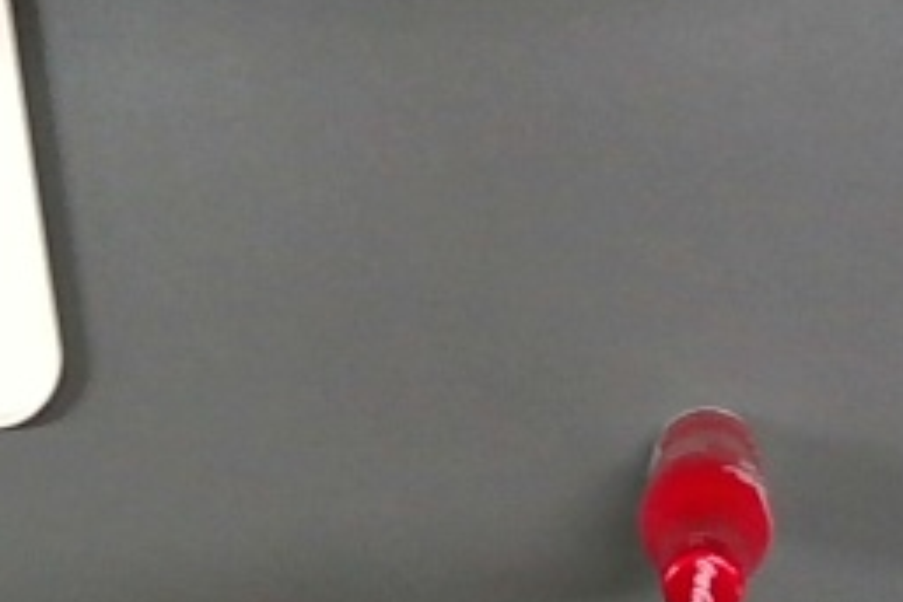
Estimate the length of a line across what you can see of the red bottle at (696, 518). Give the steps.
Real size ≈ 5.0 cm
Edges: (638, 518), (771, 518)
Size in pixels = 771 - 638 = 133 px
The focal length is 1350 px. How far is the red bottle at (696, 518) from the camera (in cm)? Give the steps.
Distance = focal length × real size / size in pixels = 1350 × 5.0 / 133 = 50.8 cm
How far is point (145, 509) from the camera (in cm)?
65.2
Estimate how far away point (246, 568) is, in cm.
65.3
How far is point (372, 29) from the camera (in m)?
0.621
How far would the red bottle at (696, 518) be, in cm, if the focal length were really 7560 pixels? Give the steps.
Distance = focal length × real size / size in pixels = 7560 × 5.0 / 133 = 284.2 cm
